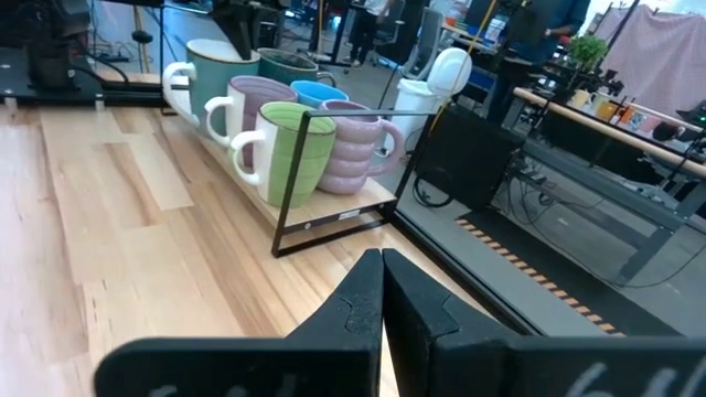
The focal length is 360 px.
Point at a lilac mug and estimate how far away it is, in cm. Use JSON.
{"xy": [254, 92], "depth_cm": 43.1}
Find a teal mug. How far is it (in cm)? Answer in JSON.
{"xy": [214, 64], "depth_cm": 46.6}
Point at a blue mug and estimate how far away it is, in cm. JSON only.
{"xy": [314, 93], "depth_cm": 53.5}
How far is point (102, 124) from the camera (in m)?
0.551
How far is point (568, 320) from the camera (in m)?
1.783
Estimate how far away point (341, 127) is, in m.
0.427
